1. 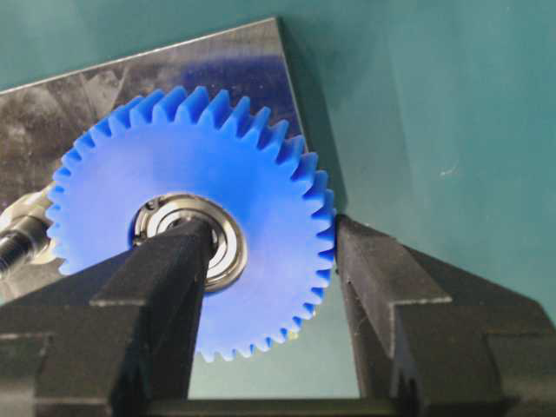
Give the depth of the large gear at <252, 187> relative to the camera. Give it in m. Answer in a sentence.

The camera depth at the large gear at <252, 187> is 0.145 metres.

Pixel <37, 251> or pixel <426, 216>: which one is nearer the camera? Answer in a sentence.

Weighing pixel <37, 251> against pixel <426, 216> for camera distance, the nearer is pixel <37, 251>.

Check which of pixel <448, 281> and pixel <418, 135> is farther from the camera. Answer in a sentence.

In terms of distance to the camera, between pixel <448, 281> and pixel <418, 135> the larger belongs to pixel <418, 135>.

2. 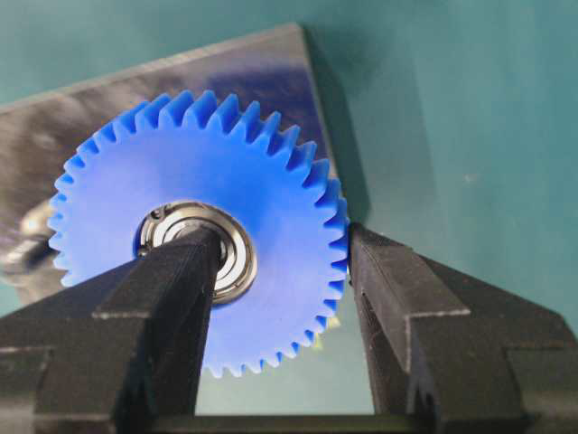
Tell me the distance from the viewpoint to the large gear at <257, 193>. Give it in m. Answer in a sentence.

The large gear at <257, 193> sits 0.146 metres from the camera.

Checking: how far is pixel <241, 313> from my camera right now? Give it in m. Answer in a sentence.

The image puts pixel <241, 313> at a depth of 0.162 metres.

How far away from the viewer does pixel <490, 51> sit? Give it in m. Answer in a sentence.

Seen from the camera, pixel <490, 51> lies at a depth of 0.232 metres.

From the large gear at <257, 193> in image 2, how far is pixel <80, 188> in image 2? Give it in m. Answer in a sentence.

The vector from the large gear at <257, 193> in image 2 to pixel <80, 188> in image 2 has a length of 0.046 metres.

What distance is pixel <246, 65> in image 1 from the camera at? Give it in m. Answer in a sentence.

Relative to the camera, pixel <246, 65> in image 1 sits at a depth of 0.212 metres.

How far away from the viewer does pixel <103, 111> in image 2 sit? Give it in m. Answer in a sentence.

The distance between the lens and pixel <103, 111> in image 2 is 0.234 metres.

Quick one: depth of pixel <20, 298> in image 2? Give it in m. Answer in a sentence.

Pixel <20, 298> in image 2 has a depth from the camera of 0.277 metres.

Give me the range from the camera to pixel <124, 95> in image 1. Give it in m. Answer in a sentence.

The camera sees pixel <124, 95> in image 1 at a depth of 0.219 metres.

